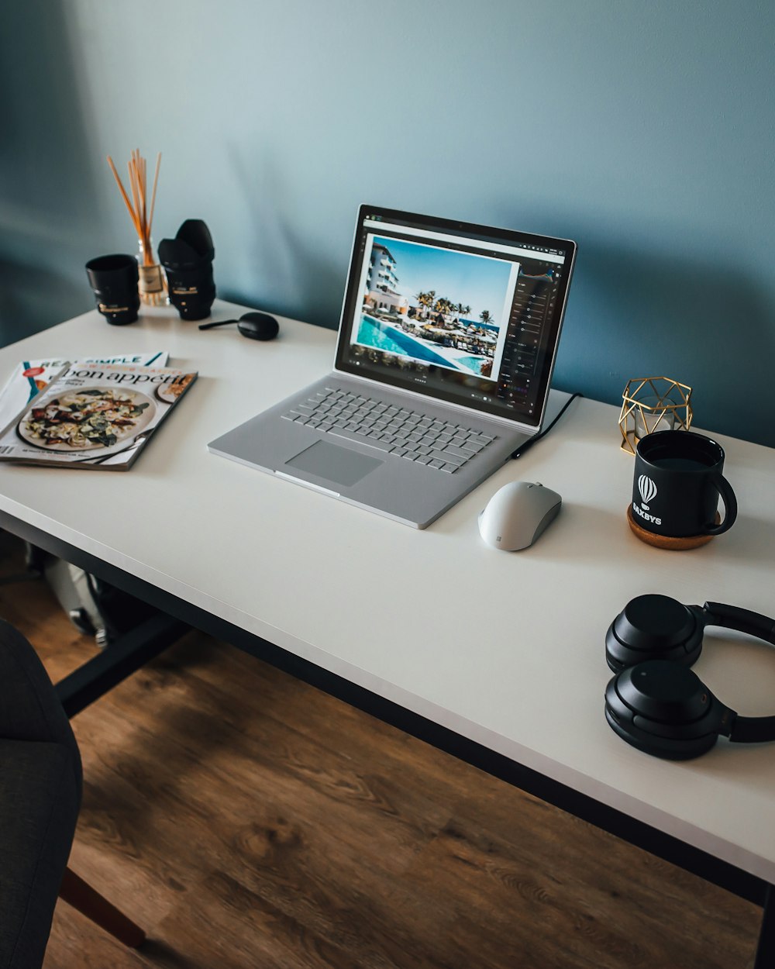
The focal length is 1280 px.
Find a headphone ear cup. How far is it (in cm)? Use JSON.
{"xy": [663, 710], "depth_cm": 113.4}
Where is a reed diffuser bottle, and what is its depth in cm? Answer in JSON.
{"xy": [142, 228], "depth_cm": 186.1}
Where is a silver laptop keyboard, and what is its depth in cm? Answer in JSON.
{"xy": [390, 429], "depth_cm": 154.3}
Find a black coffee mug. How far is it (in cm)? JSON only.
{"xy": [681, 485], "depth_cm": 131.2}
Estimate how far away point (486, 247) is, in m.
1.535
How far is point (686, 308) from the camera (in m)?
1.554
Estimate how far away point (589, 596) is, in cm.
130.0
